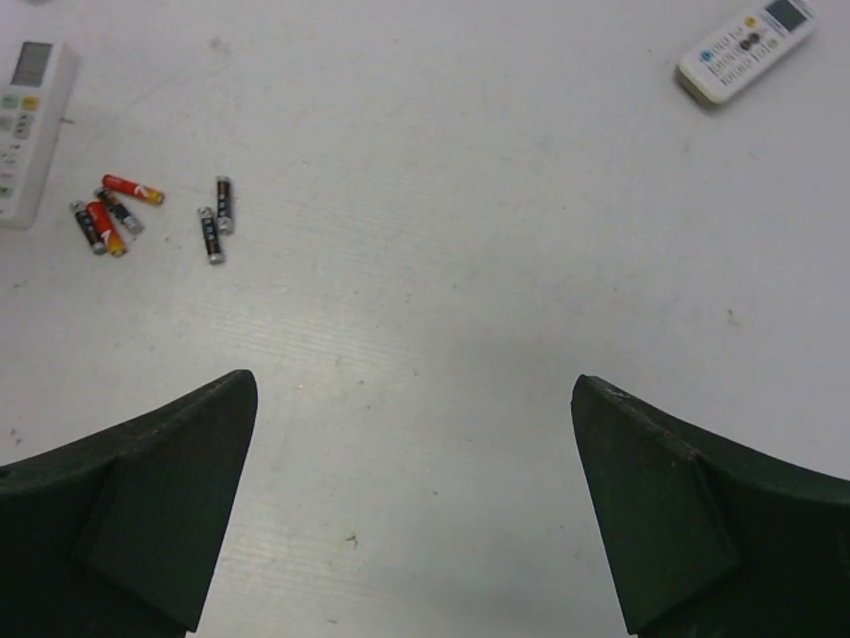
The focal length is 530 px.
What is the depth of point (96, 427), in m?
0.34
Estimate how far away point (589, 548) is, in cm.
34.2
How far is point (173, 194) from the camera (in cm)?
38.5
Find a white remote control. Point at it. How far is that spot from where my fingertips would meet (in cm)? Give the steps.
Where the fingertips would meet: at (411, 383), depth ~ 14.9 cm
White remote control: at (40, 67), depth ~ 38.3 cm
Ahead = object depth - fingertip depth = 38.3 - 14.9 = 23.4 cm
Right of the fingertips ~ -28.0 cm
Down from the fingertips ~ -20.4 cm
Total distance = sqrt(ahead**2 + right**2 + down**2) = sqrt(23.4**2 + (-28.0)**2 + (-20.4)**2) = 41.8 cm
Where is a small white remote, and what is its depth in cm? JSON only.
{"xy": [753, 40], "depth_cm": 41.4}
